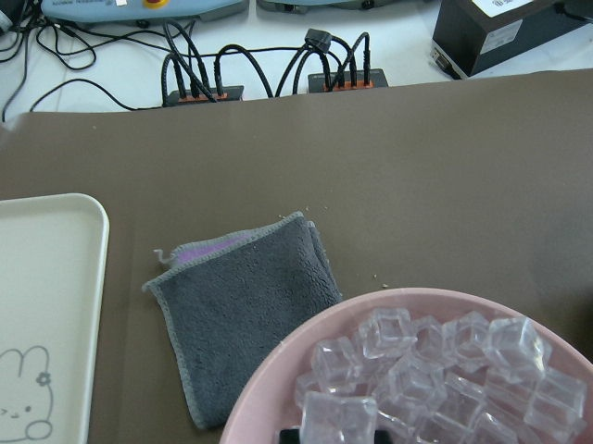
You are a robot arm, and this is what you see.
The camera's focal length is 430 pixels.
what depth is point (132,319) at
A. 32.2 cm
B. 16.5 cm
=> A.
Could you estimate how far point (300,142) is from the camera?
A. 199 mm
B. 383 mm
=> B.
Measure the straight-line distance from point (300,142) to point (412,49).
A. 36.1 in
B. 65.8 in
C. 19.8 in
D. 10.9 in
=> D.
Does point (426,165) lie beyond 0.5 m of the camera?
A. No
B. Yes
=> A.
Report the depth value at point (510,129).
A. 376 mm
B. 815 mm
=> A.
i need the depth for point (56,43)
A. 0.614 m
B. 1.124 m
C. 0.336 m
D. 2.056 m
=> A.
